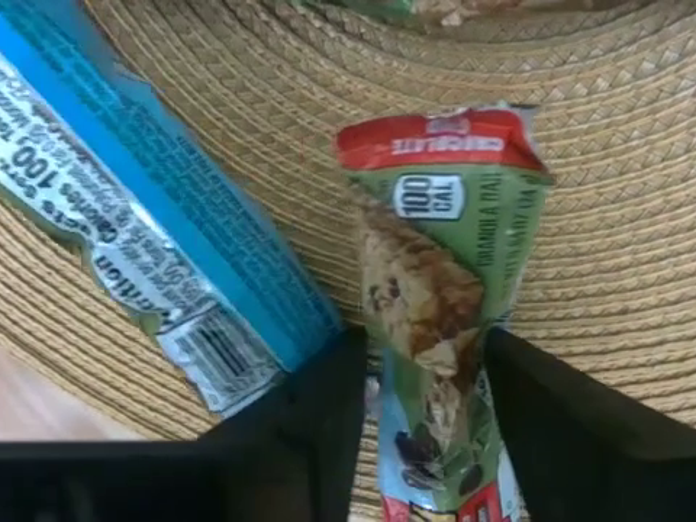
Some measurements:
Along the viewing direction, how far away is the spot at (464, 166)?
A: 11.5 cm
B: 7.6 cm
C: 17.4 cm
B: 7.6 cm
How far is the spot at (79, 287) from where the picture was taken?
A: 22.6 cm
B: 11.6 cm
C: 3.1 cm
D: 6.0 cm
B: 11.6 cm
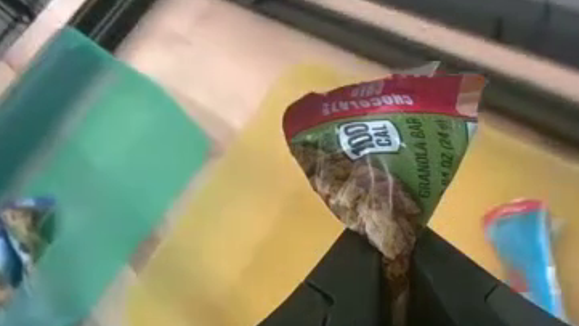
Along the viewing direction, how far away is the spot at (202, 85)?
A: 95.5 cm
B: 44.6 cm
B: 44.6 cm
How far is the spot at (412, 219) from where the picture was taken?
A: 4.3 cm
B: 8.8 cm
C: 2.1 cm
B: 8.8 cm
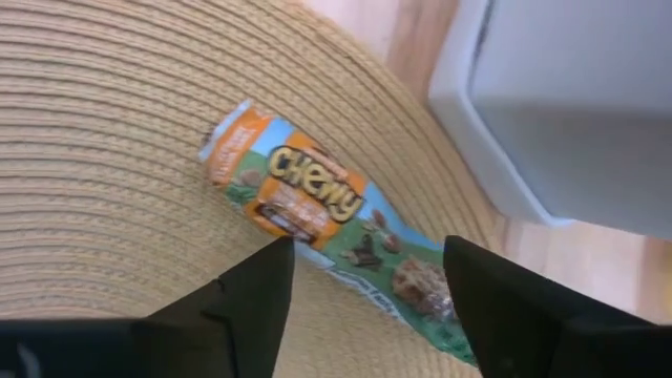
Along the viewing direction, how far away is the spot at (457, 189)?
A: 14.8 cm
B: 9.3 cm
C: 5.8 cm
A: 14.8 cm
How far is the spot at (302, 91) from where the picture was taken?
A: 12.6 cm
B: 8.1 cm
A: 12.6 cm
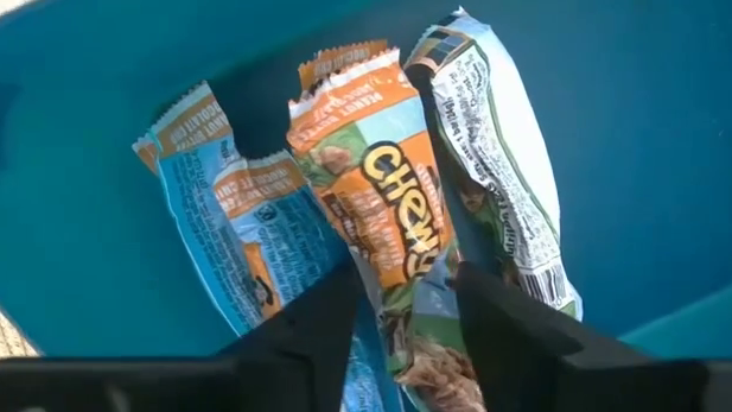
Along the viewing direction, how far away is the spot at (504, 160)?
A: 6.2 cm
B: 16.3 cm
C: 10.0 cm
C: 10.0 cm
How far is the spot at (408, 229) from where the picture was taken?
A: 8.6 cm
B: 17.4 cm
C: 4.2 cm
A: 8.6 cm
